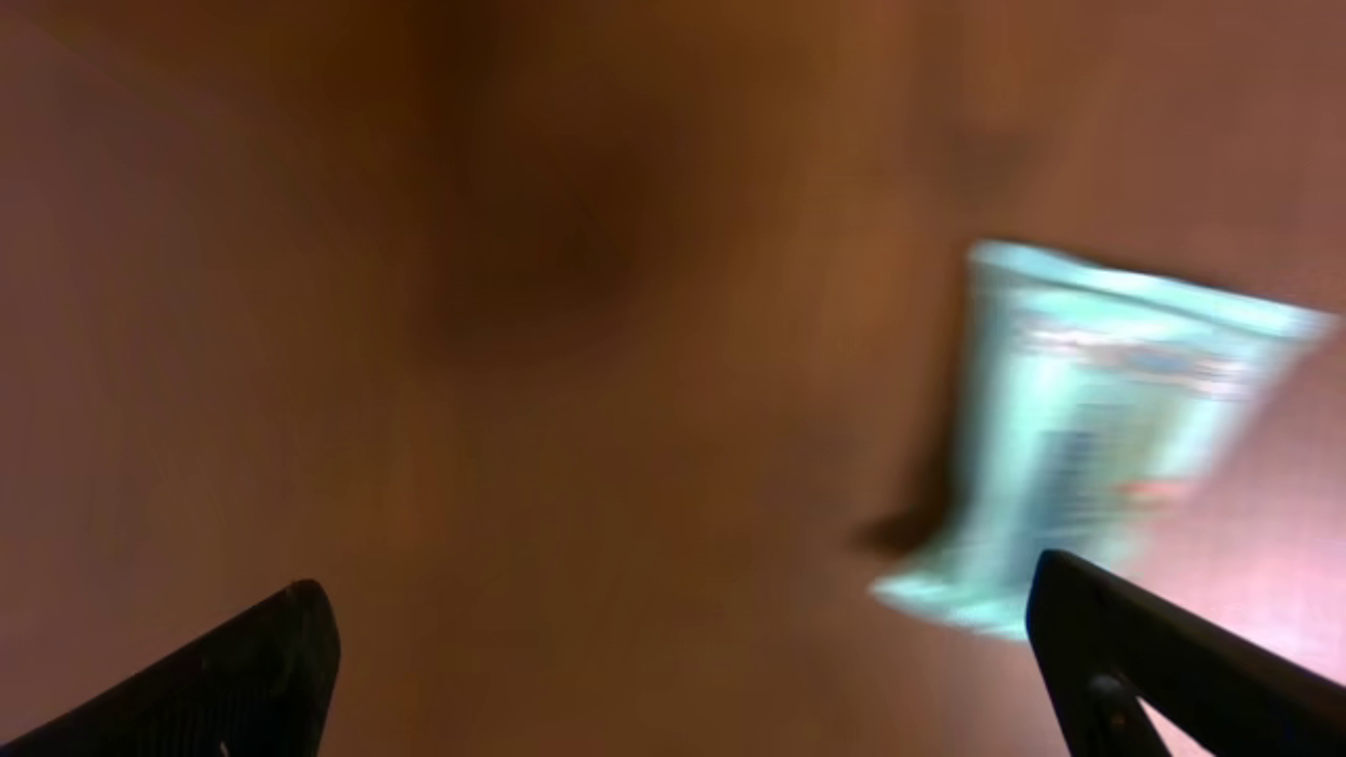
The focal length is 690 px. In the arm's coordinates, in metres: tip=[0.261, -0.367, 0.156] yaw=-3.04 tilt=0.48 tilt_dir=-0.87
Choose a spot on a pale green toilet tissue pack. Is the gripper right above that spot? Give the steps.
Pale green toilet tissue pack: pixel (1128, 364)
Going straight down, the gripper lands at: (795, 455)
Error right in the image ≈ 0.107 m
Error up in the image ≈ 0.034 m
Image right, in the arm's axes = (cos(yaw), sin(yaw)) = (cos(-3.04), sin(-3.04)) = (-0.995, -0.101)
Image up, in the arm's axes = (-sin(yaw), cos(yaw)) = (0.101, -0.995)
Move = error right * image right + error up * image up = 0.107 * (-0.995, -0.101) + 0.034 * (0.101, -0.995) = (-0.103, -0.045) m
Target = tip + move = (0.261, -0.367) + (-0.103, -0.045) = (0.158, -0.412) m
Length of the move = sqrt((-0.103)^2 + (-0.045)^2) = 0.112 m
Lined up (within 0.02 m)? 0.112 >= 0.02, so no
